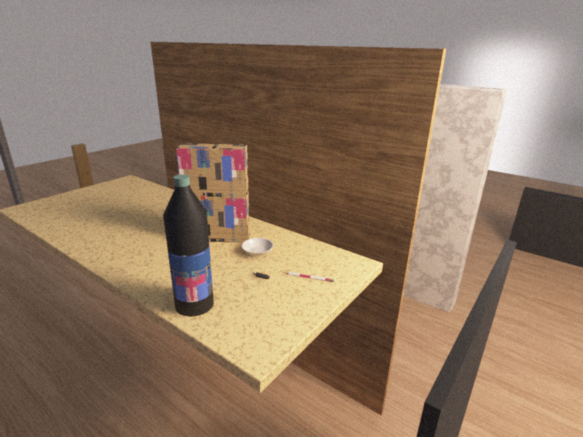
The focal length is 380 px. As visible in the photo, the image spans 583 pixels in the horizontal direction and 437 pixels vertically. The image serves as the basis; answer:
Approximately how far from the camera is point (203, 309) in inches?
33.55

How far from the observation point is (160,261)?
1058 millimetres

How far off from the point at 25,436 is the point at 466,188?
2133mm

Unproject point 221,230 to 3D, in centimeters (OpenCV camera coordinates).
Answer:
(-21.2, 3.6, 114.7)

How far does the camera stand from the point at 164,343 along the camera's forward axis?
74.23 inches

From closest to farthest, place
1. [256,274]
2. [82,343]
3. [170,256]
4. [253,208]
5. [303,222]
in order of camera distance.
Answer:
[170,256]
[256,274]
[303,222]
[253,208]
[82,343]

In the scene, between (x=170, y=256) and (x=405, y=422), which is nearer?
(x=170, y=256)

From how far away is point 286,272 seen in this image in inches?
39.61

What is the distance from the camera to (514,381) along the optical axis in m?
1.714

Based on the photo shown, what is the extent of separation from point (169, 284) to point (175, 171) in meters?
0.999

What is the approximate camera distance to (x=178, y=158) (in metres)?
1.055

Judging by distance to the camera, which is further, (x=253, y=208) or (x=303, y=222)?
(x=253, y=208)

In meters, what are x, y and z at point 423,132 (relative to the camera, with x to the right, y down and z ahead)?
(0.373, -0.243, 1.074)

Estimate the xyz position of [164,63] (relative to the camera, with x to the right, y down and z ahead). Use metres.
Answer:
(-0.546, -0.668, 1.638)

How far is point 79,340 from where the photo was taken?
1.892 m

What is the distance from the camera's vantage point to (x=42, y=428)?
1461 millimetres

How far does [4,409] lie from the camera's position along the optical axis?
1532mm

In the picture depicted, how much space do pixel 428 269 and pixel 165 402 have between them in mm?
1479

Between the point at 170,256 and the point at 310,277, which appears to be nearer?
the point at 170,256

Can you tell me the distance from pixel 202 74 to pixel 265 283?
0.971m

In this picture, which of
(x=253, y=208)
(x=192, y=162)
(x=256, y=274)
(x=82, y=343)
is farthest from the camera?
(x=82, y=343)

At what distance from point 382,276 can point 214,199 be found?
0.631 metres

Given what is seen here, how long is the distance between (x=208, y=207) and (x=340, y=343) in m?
0.819
